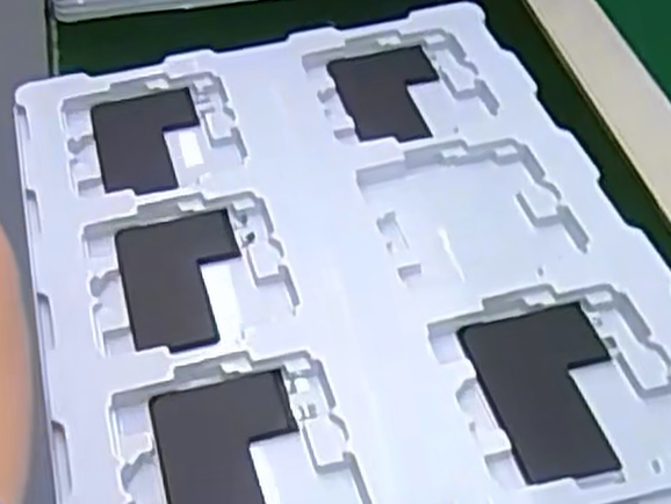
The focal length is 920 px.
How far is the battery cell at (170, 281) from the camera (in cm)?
43.6
